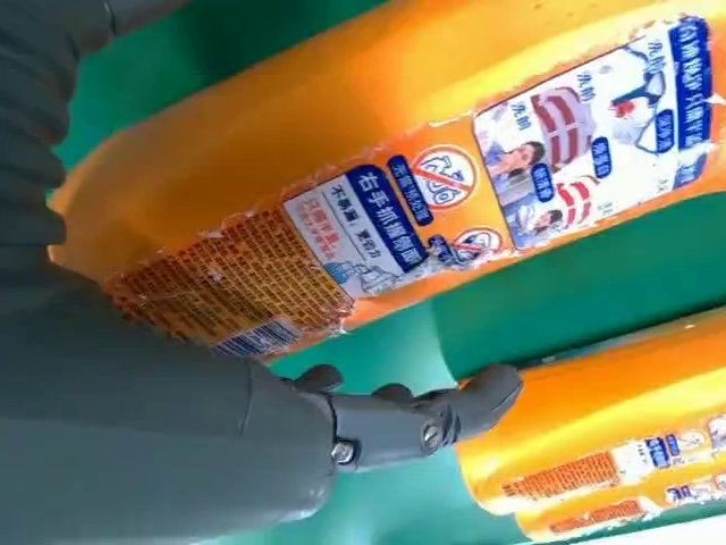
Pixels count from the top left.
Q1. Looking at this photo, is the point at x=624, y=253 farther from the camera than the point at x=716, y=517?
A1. no

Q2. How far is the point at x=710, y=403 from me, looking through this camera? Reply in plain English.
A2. Looking through the camera, the point at x=710, y=403 is about 23.9 cm away.

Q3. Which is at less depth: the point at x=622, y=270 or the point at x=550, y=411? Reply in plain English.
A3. Comparing how far the point at x=622, y=270 and the point at x=550, y=411 are from the camera, the nearer is the point at x=622, y=270.

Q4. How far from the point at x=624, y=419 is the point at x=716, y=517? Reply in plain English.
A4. The real-world distance between the point at x=716, y=517 and the point at x=624, y=419 is approximately 52.7 cm.

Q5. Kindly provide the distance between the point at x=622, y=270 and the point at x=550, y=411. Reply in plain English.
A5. Measured in 3D, the distance from the point at x=622, y=270 to the point at x=550, y=411 is 8.8 cm.

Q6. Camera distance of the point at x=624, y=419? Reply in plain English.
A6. In this image, the depth of the point at x=624, y=419 is roughly 25.2 cm.

